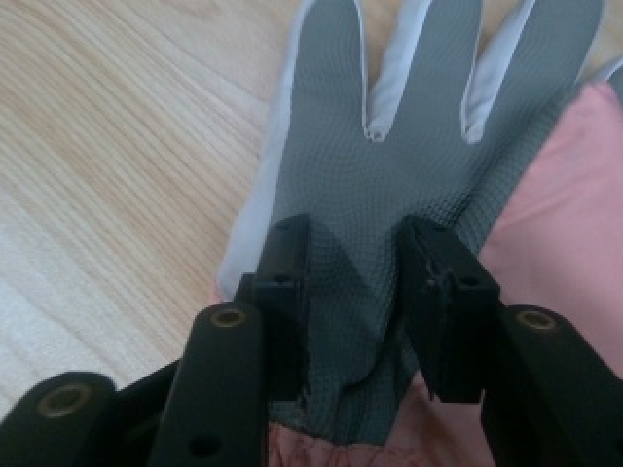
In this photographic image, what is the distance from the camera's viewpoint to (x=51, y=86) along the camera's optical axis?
0.130m

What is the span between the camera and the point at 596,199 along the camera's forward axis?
0.310ft

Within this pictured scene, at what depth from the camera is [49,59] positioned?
13.2 centimetres

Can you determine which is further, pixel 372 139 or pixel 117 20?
pixel 117 20

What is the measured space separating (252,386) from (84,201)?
9.4 centimetres

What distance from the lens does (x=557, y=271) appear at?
0.096 m

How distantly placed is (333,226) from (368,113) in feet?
0.116

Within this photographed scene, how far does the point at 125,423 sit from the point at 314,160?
0.217 ft

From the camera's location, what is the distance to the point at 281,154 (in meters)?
0.102

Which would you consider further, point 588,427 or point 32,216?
point 32,216

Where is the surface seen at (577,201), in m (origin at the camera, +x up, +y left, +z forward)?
(0.007, -0.060, 0.095)

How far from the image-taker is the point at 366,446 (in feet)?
0.308

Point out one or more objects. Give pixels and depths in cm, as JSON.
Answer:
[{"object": "pink glove", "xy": [575, 224], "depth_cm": 9.5}, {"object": "grey glove", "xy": [407, 146], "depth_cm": 10.5}]

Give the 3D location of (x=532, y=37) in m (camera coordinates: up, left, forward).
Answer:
(0.051, -0.058, 0.109)

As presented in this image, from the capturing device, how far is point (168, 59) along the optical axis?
136mm

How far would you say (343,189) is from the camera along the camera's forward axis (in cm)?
10.0

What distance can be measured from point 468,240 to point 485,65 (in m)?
0.051
